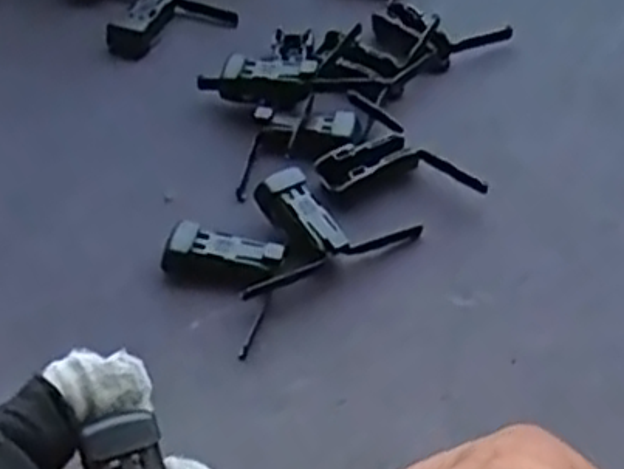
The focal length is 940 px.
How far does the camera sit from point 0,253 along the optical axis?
395 mm

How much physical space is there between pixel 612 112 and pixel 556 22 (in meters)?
0.076

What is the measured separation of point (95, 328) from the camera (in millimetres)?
369

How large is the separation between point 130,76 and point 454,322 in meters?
0.213

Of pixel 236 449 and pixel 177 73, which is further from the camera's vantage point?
pixel 177 73

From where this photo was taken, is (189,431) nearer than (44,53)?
Yes

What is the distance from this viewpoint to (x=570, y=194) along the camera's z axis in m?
0.419

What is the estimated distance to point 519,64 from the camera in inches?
19.11

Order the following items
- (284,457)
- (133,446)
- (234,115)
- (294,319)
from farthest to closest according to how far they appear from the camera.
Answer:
1. (234,115)
2. (294,319)
3. (284,457)
4. (133,446)

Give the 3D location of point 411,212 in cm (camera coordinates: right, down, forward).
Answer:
(4.4, -1.0, 41.4)

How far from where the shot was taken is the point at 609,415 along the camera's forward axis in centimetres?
34.1

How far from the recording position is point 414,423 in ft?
1.111

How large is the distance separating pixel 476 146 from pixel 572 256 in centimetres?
7.9

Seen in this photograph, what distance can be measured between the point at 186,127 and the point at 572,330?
0.200 meters

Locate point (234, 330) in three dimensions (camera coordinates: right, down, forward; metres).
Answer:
(-0.030, 0.037, 0.366)

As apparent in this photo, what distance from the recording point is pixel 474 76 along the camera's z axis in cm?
47.9

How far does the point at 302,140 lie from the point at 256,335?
0.103 meters

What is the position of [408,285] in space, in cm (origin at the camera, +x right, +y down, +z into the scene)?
(3.9, 2.1, 38.4)

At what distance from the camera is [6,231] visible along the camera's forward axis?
1.320 ft

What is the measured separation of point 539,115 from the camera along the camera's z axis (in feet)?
1.511

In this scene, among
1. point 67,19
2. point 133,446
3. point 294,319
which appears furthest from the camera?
point 67,19

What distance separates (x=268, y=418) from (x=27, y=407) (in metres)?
0.113

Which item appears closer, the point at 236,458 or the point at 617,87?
the point at 236,458
